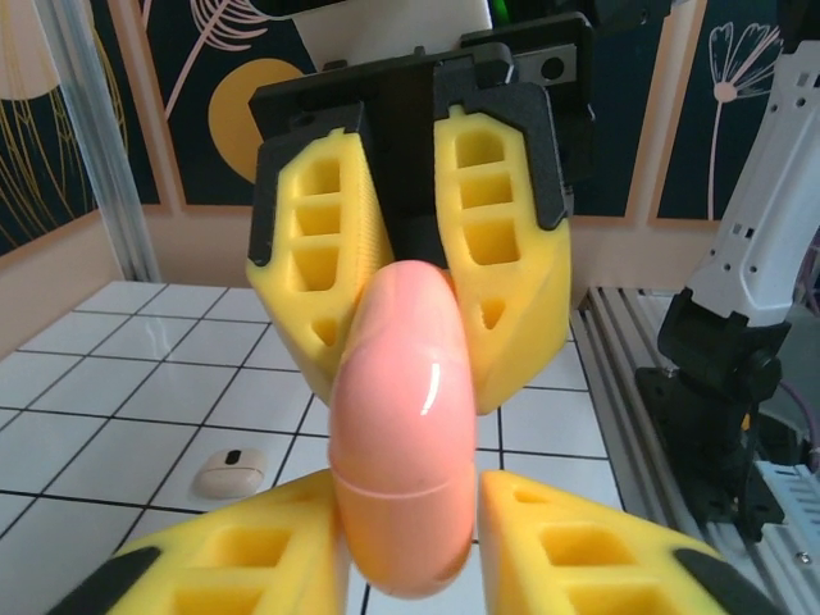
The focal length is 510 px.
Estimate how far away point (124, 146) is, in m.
0.753
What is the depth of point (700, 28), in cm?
59.7
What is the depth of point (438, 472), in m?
0.066
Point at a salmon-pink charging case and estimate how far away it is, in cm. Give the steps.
Location: (402, 400)
Edges: (329, 429), (474, 429)
Size in pixels = 474 - 329 = 145 px
True size ≈ 2.0 cm
Distance from the camera = focal length * true size / size in pixels = 510 * 2.0 / 145 = 7.0 cm
